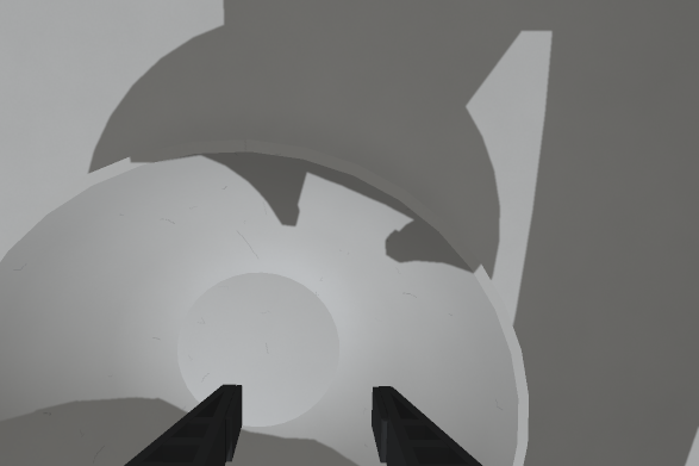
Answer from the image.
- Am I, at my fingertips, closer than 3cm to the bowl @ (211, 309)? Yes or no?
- no
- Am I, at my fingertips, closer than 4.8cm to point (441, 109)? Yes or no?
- no
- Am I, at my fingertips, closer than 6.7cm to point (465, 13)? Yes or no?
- no
